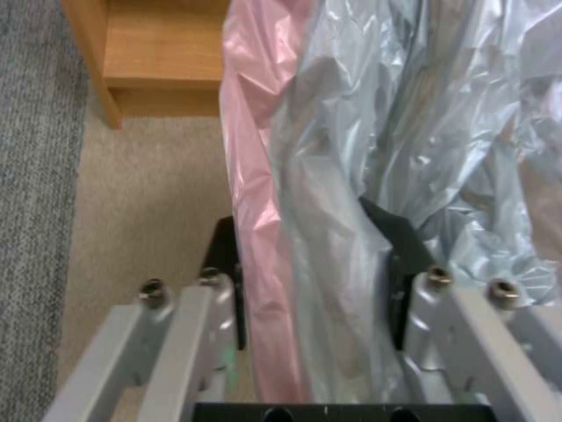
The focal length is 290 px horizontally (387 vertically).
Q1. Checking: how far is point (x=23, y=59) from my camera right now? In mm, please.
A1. 384 millimetres

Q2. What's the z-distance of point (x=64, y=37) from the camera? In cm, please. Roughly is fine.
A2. 41 centimetres

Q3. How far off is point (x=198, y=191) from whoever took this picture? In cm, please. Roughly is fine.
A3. 37 centimetres

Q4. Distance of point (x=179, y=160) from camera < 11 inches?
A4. no

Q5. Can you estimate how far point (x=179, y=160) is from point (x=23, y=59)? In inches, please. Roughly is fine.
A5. 9 inches

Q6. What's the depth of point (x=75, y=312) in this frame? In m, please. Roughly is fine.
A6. 0.30 metres

